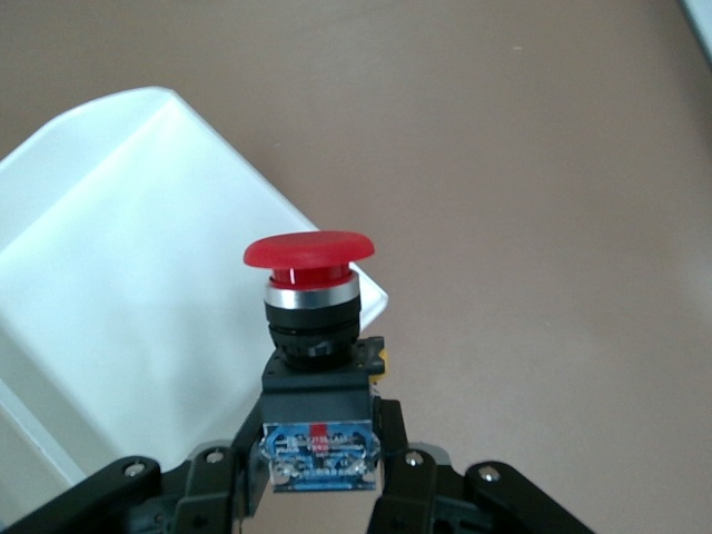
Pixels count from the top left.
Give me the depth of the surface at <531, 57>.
approximately 51.7 cm
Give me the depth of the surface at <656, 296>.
approximately 46.5 cm
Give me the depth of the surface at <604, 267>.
approximately 47.3 cm
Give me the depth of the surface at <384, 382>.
approximately 46.3 cm
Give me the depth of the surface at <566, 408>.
approximately 45.3 cm
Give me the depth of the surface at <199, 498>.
approximately 9.6 cm
